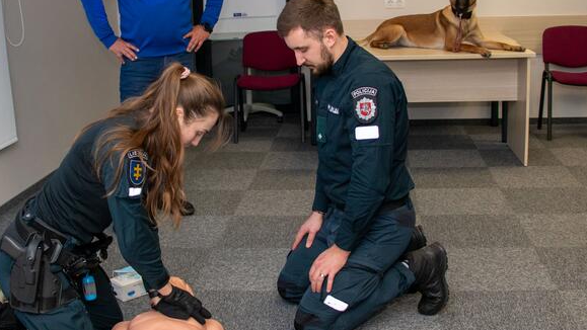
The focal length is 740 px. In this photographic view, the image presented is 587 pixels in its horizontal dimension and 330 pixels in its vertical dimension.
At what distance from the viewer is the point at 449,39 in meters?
4.83

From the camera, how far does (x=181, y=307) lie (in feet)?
7.26

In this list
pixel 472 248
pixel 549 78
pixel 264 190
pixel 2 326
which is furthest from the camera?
pixel 549 78

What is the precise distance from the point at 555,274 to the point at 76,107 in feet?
10.5

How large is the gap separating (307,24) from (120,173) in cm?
81

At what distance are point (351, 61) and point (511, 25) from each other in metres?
3.42

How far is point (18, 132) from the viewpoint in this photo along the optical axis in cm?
406

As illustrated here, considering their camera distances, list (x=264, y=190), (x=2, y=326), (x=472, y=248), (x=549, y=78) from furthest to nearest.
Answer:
(x=549, y=78) → (x=264, y=190) → (x=472, y=248) → (x=2, y=326)

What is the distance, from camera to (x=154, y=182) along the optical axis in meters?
2.08

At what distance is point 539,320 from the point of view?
2591 millimetres

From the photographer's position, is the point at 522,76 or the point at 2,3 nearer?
the point at 2,3

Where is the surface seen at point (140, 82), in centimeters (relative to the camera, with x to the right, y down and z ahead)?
(-78, -42, 374)

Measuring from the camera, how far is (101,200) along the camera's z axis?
2.18 metres

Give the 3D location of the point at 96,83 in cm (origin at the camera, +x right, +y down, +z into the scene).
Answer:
(-139, -58, 520)

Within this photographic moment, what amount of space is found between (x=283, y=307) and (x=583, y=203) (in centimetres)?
188

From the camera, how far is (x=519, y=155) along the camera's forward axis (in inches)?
186

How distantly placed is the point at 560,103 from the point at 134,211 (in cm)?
448

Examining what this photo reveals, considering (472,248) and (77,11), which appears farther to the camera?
(77,11)

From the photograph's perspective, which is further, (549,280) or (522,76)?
(522,76)

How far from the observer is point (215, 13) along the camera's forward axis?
3999 mm

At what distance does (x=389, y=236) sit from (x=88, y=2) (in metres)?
2.07

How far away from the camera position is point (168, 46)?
12.3 feet

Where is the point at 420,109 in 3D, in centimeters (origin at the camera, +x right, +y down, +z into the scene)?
(99, -43, 586)
